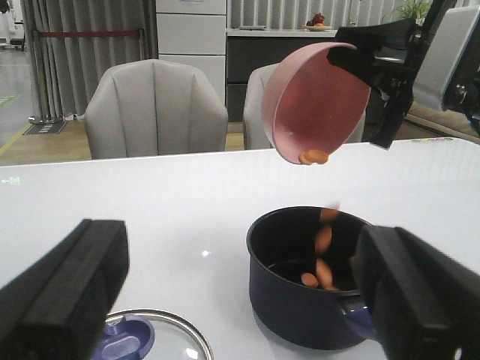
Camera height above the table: 33.2 cm
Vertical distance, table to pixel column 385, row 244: 27.9 cm
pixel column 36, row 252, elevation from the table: 0.0 cm
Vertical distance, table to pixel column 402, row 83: 27.7 cm
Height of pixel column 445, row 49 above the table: 31.2 cm
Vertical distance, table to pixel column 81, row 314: 27.3 cm
